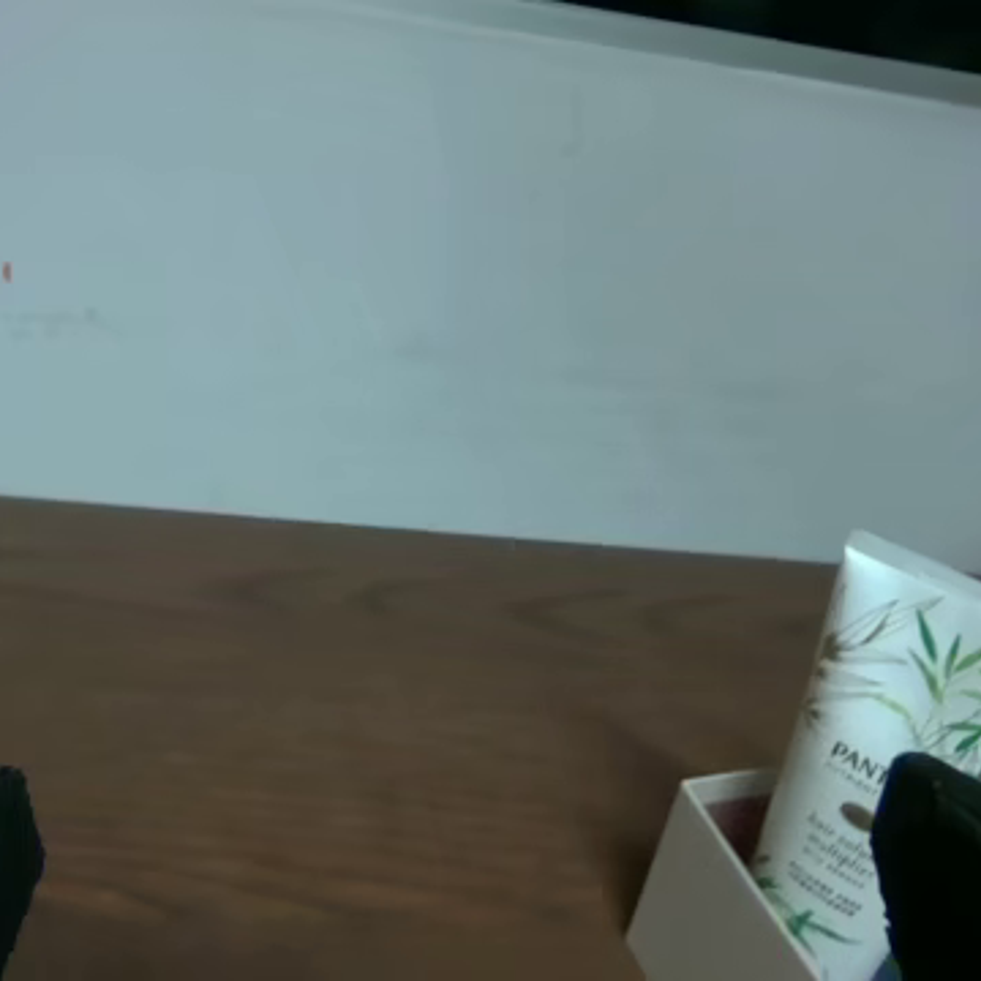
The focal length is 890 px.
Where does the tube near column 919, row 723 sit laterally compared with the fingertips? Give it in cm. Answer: Right 15.4 centimeters
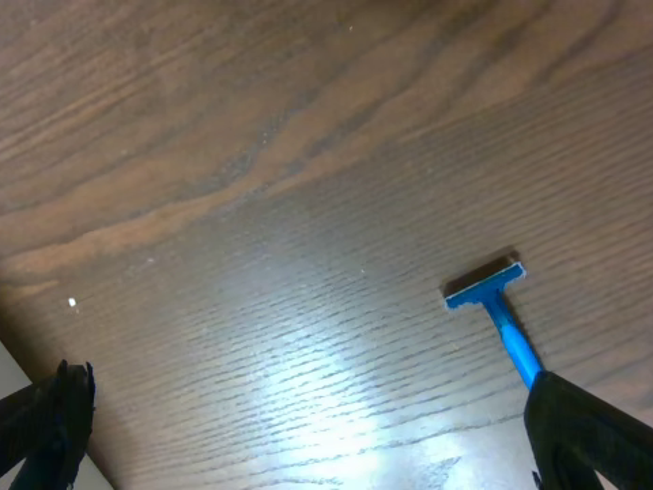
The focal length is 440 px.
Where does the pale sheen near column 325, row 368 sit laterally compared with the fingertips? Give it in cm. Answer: Right 1.0 centimeters
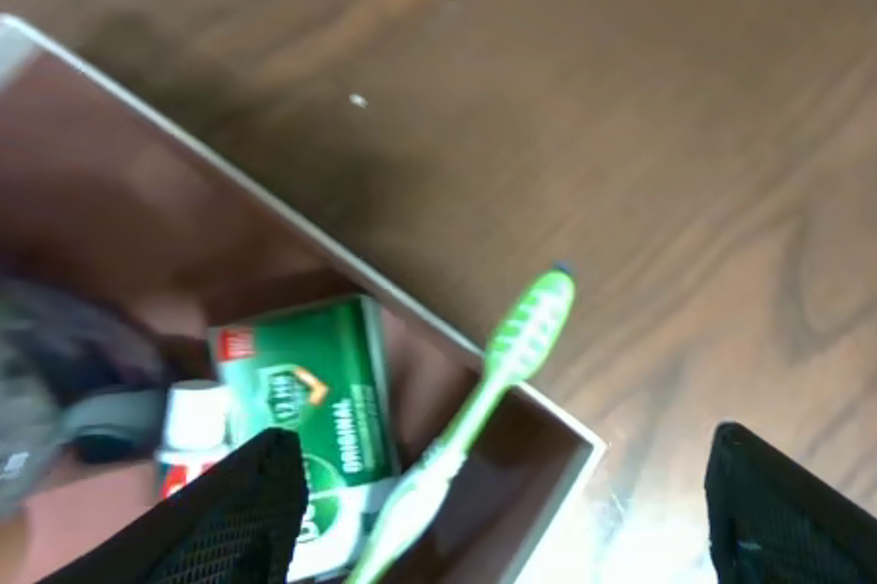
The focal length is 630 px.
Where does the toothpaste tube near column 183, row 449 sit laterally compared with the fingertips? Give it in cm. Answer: Left 9.6 centimeters
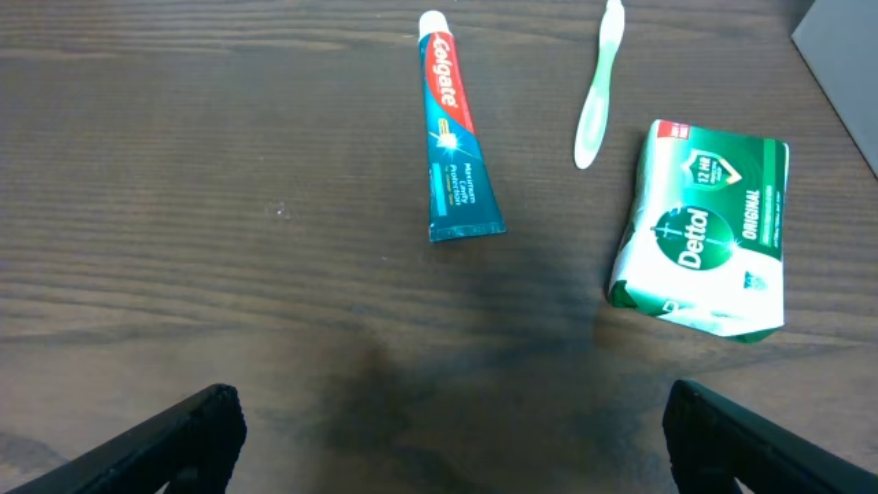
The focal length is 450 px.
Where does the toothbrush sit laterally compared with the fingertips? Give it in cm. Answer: Right 8.4 centimeters
